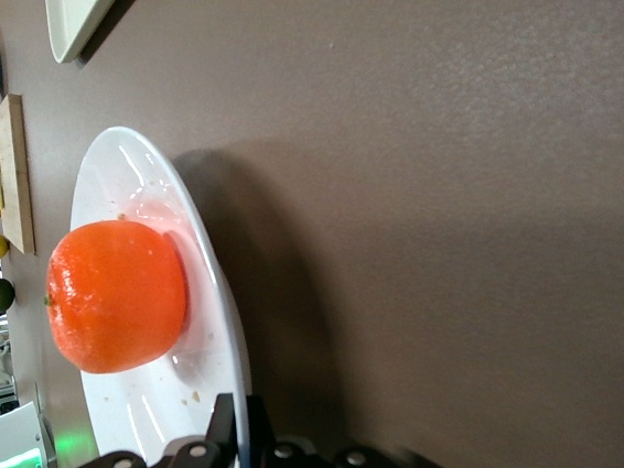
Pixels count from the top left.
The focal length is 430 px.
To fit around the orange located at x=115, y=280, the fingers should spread six centimetres.
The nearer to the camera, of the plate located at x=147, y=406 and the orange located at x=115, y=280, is the orange.
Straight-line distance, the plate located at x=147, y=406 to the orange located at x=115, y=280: twelve centimetres.
